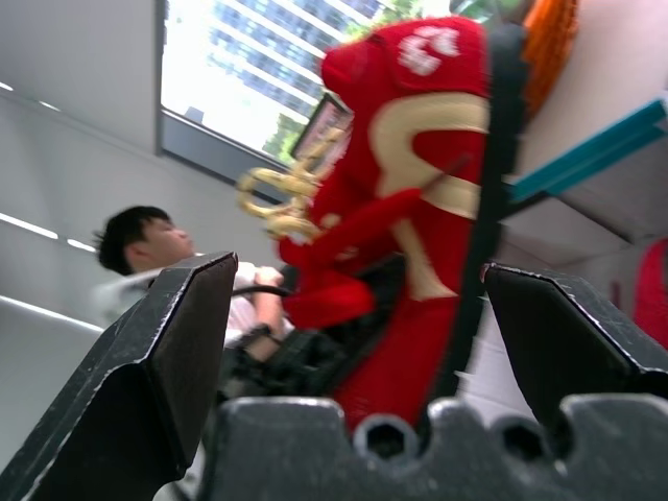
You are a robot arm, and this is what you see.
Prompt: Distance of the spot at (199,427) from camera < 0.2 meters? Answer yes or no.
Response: yes

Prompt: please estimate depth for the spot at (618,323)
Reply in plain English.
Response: The camera sees the spot at (618,323) at a depth of 0.067 meters.

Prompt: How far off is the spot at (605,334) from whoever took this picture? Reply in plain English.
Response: The depth at the spot at (605,334) is 0.064 meters.

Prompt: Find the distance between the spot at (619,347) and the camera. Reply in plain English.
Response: In camera coordinates, the spot at (619,347) has a depth of 0.062 meters.

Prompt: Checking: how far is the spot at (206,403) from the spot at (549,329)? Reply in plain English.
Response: The spot at (549,329) lies at a distance from the spot at (206,403) of about 0.068 meters.

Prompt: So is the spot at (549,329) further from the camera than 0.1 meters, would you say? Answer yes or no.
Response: no

